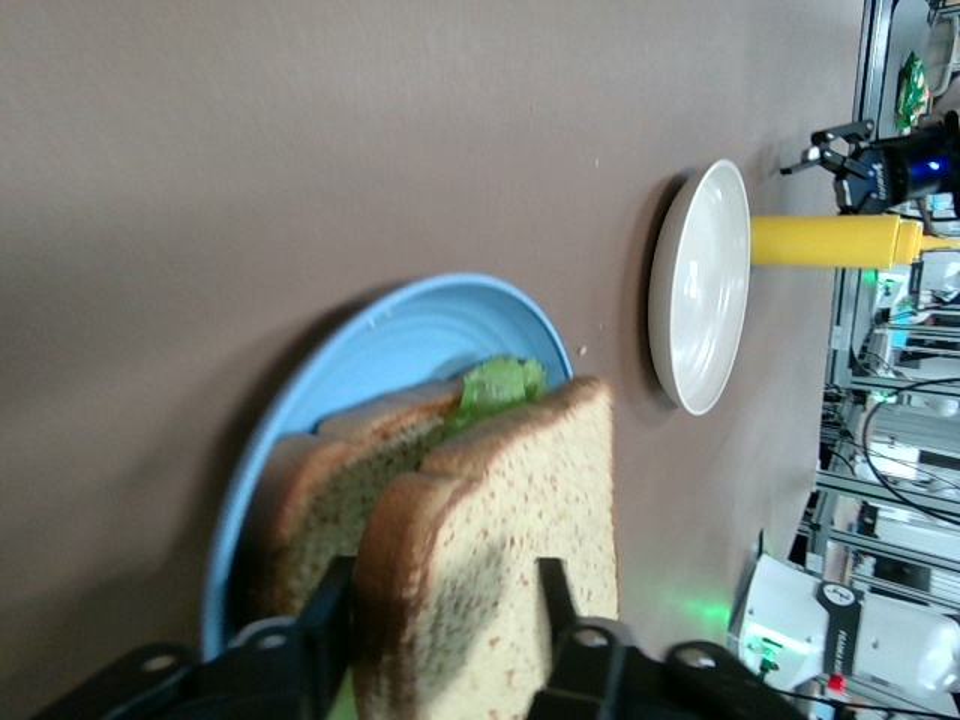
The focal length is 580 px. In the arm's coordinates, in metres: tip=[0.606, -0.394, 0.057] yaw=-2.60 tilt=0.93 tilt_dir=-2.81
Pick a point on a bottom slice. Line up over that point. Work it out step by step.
Bottom slice: pixel (309, 497)
Going straight down, the gripper lands at: (448, 586)
Offset right in the image ≈ -0.016 m
Offset up in the image ≈ 0.022 m
Image right, in the arm's axes = (cos(yaw), sin(yaw)) = (cos(-2.60), sin(-2.60)) = (-0.857, -0.516)
Image up, in the arm's axes = (-sin(yaw), cos(yaw)) = (0.516, -0.857)
Move = offset right · image right + offset up · image up = -0.016 · (-0.857, -0.516) + 0.022 · (0.516, -0.857) = (0.025, -0.011) m
New position = tip + move = (0.606, -0.394) + (0.025, -0.011) = (0.631, -0.405) m
Distance to move = √(0.025² + (-0.011)²) = 0.027 m
Lined up before the move (within 0.02 m)? 0.027 ≥ 0.02, so no
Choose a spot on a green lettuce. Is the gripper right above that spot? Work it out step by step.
Green lettuce: pixel (503, 383)
Going straight down, the gripper lands at: (448, 586)
Offset right in the image ≈ 0.081 m
Offset up in the image ≈ 0.034 m
Image right, in the arm's axes = (cos(yaw), sin(yaw)) = (cos(-2.60), sin(-2.60)) = (-0.857, -0.516)
Image up, in the arm's axes = (-sin(yaw), cos(yaw)) = (0.516, -0.857)
Move = offset right · image right + offset up · image up = 0.081 · (-0.857, -0.516) + 0.034 · (0.516, -0.857) = (-0.052, -0.071) m
New position = tip + move = (0.606, -0.394) + (-0.052, -0.071) = (0.554, -0.465) m
Distance to move = √((-0.052)² + (-0.071)²) = 0.088 m
Lined up (within 0.02 m)? 0.088 ≥ 0.02, so no
